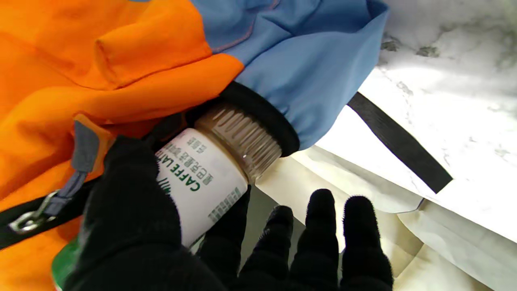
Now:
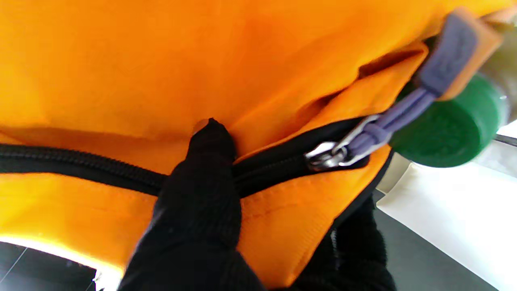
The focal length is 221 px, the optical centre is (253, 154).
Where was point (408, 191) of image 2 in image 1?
[277, 172]
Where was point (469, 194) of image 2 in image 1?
[312, 173]
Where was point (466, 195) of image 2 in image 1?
[310, 174]
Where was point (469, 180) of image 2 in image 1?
[312, 163]
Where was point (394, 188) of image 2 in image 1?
[268, 170]
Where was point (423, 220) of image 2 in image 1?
[282, 193]
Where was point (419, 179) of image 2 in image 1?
[284, 162]
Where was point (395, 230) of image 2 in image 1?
[265, 202]
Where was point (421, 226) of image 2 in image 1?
[281, 198]
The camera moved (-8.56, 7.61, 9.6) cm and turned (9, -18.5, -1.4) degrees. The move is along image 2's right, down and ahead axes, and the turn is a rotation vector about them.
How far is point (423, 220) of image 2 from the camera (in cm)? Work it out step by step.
Match in image 1: (282, 193)
Lens distortion: small
Without the rotation = (282, 193) rotated by (-9, 18.5, 1.4) degrees = (362, 238)
Disparity in x = 362 − 423 = -61 px
Pixels from centre = 362 − 253 = 109 px
Depth = (focal length × move right − pixels from centre × move ahead) / disparity = (221 × (-8.56) − 109 × 9.6) / (-61) = (-1891.76 − 1046.4) / (-61) = -2938.16 / (-61) = 48.2 cm
